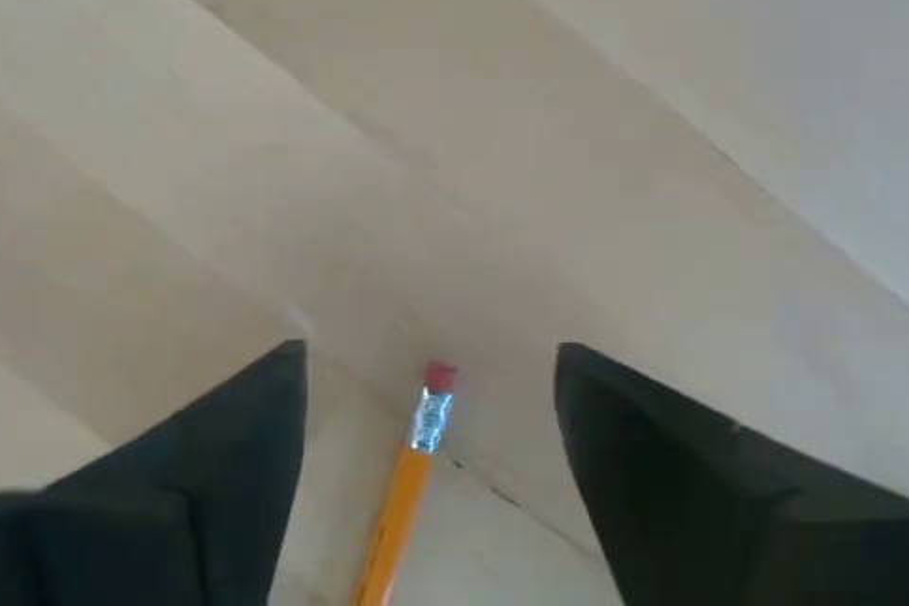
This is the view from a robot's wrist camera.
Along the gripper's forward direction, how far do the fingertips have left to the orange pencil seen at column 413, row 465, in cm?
1.4 cm
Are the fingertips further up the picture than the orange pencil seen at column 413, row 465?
yes
